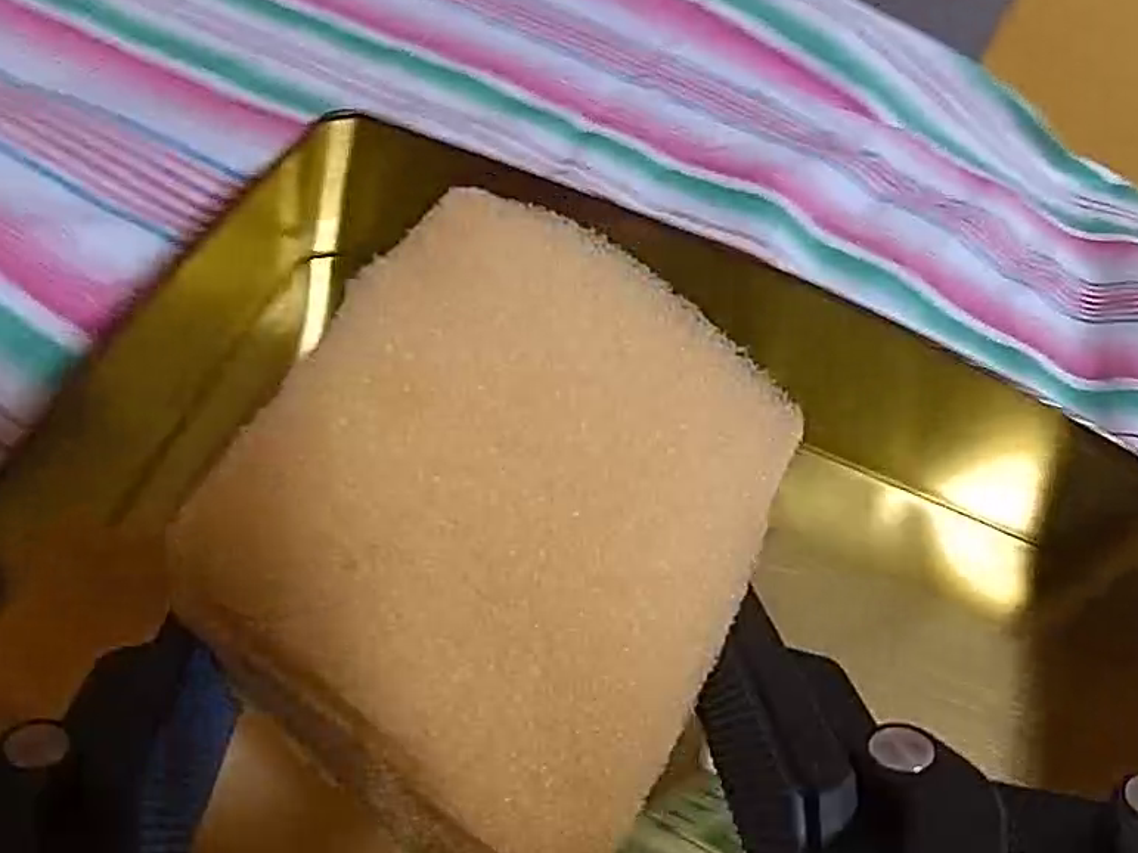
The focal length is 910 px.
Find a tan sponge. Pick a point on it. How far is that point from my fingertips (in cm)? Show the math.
Where the fingertips would meet: pixel (462, 567), depth ≈ 13.1 cm
Tan sponge: pixel (489, 552), depth ≈ 8.8 cm
Ahead = object depth - fingertip depth = 8.8 - 13.1 = -4.3 cm
Right of the fingertips ≈ 0.3 cm
Down from the fingertips ≈ -1.3 cm
Straight-line distance = √(ahead² + right² + down²) = √((-4.3)² + 0.3² + (-1.3)²) = 4.5 cm
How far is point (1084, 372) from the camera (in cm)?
29.6
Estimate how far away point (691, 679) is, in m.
0.085
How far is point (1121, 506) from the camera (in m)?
0.213
